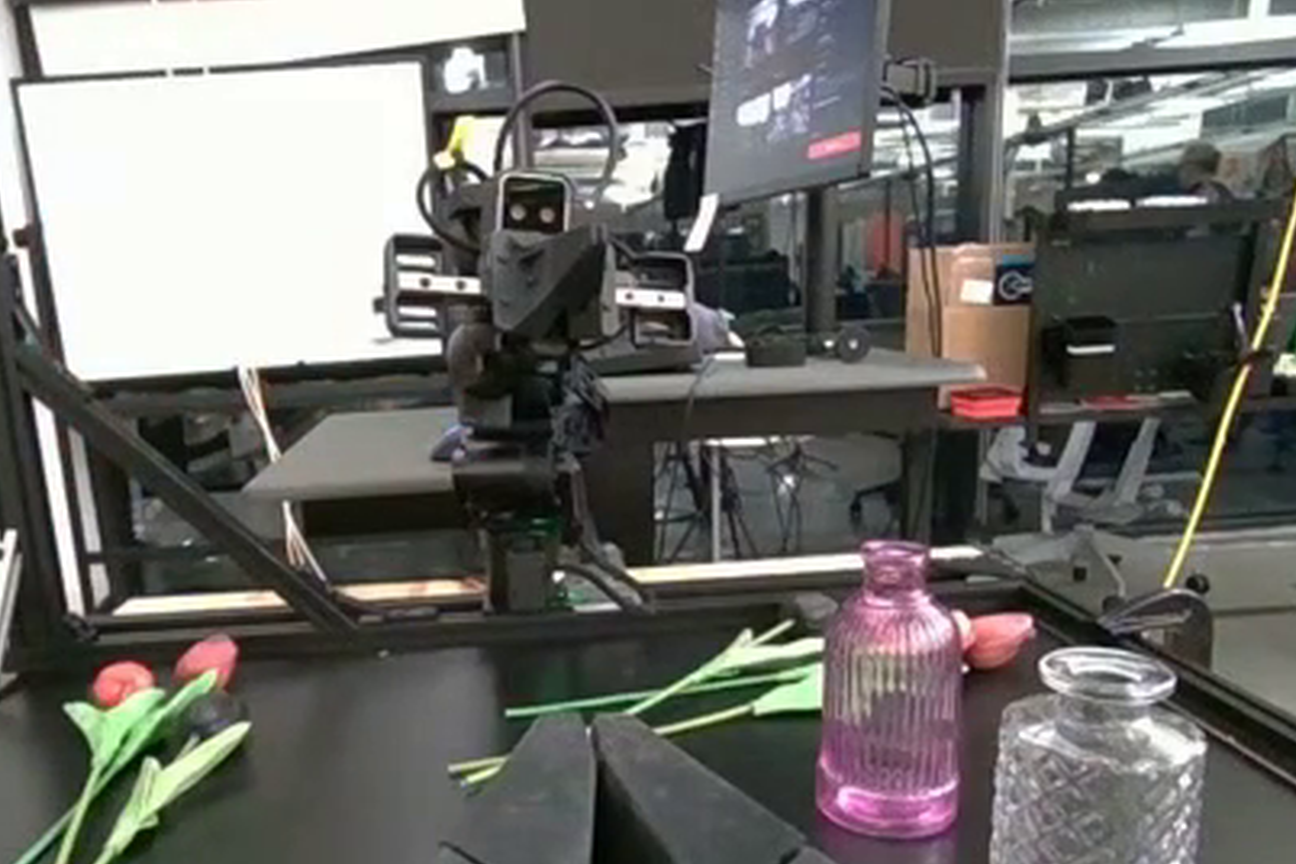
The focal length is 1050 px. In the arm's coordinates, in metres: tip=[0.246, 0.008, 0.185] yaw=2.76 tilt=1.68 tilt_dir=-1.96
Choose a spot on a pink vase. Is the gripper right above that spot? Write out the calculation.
Pink vase: at (891, 639)
Where the gripper would land: below the picture
Offset right in the picture: about 0.150 m
Offset up in the picture: about 0.331 m
Picture right, in the arm's axes = (cos(yaw), sin(yaw)) = (cos(2.76), sin(2.76)) = (-0.928, 0.372)
Picture up, in the arm's axes = (-sin(yaw), cos(yaw)) = (-0.372, -0.928)
Move = offset right * picture right + offset up * picture up = 0.150 * (-0.928, 0.372) + 0.331 * (-0.372, -0.928) = (-0.262, -0.251) m
Target = tip + move = (0.246, 0.008) + (-0.262, -0.251) = (-0.016, -0.243) m
Distance to move = sqrt((-0.262)^2 + (-0.251)^2) = 0.363 m
Lined up (within 0.02 m)? 0.363 >= 0.02, so no
